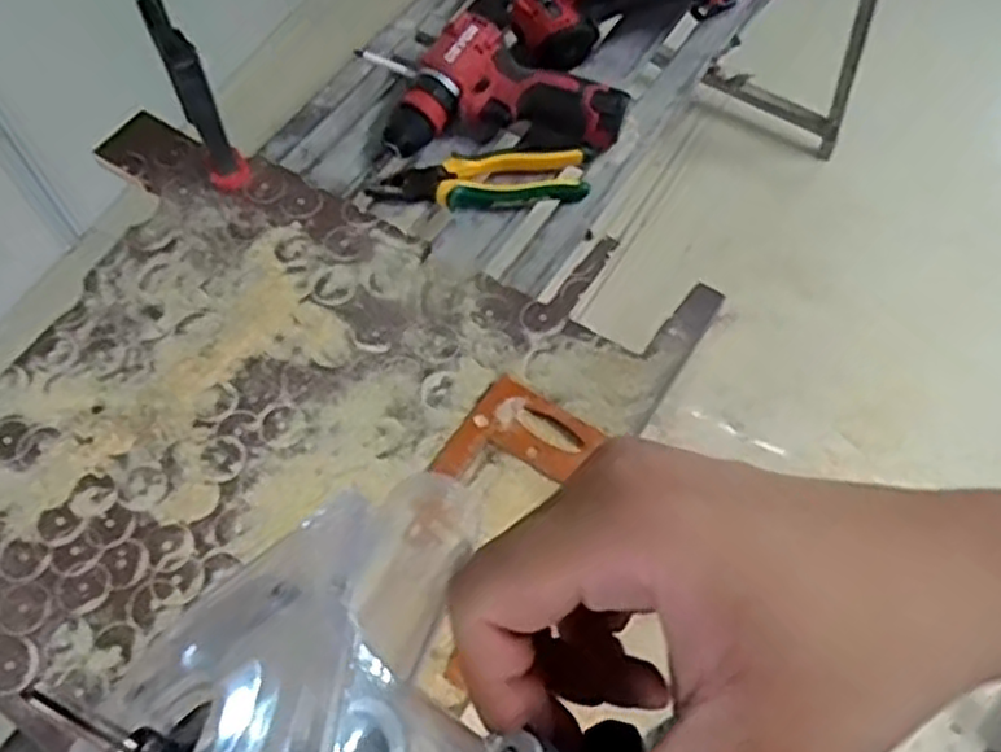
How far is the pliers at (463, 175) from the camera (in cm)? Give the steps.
Edge pixels: (364, 189), (589, 185)
Actual span across the view ≈ 20.1 cm
Span in pixels = √((589 - 364)² + (189 - 185)²) = 225 px
Focal length ≈ 890 px
Depth = focal length · actual span / span in pixels = 890 · 20.1 / 225 = 79.5 cm
